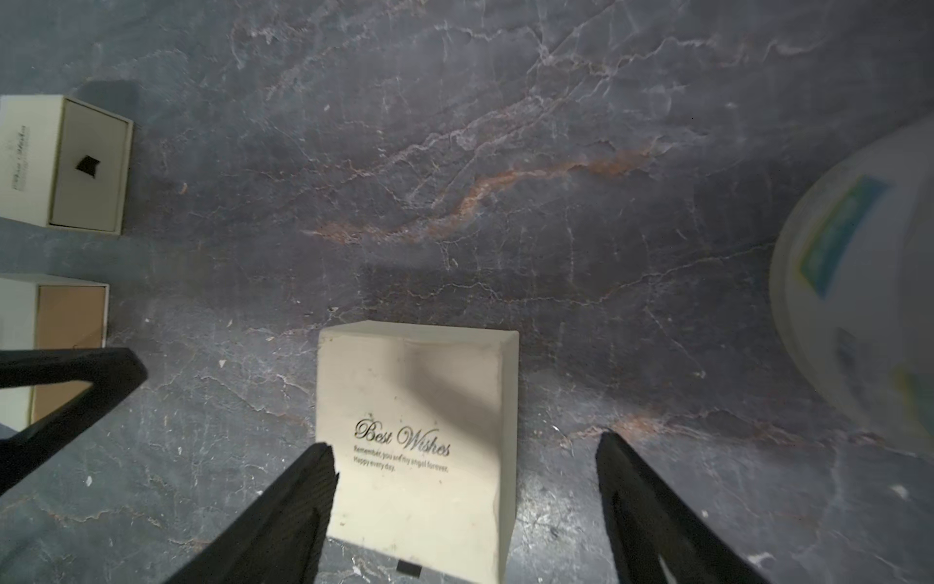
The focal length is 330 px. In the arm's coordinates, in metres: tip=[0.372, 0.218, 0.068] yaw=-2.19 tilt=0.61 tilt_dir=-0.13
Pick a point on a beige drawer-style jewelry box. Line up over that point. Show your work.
Beige drawer-style jewelry box: pixel (414, 429)
Going straight down, the gripper lands at: (480, 442)
Error right in the picture: about -0.026 m
Error up in the picture: about 0.001 m
Picture right, in the arm's axes = (cos(yaw), sin(yaw)) = (cos(-2.19), sin(-2.19)) = (-0.580, -0.814)
Picture up, in the arm's axes = (-sin(yaw), cos(yaw)) = (0.814, -0.580)
Move = error right * picture right + error up * picture up = -0.026 * (-0.580, -0.814) + 0.001 * (0.814, -0.580) = (0.016, 0.021) m
New position = tip + move = (0.372, 0.218) + (0.016, 0.021) = (0.388, 0.239) m
Length of the move = sqrt(0.016^2 + 0.021^2) = 0.026 m
Lined up before moving (within 0.02 m)? 0.026 >= 0.02, so no
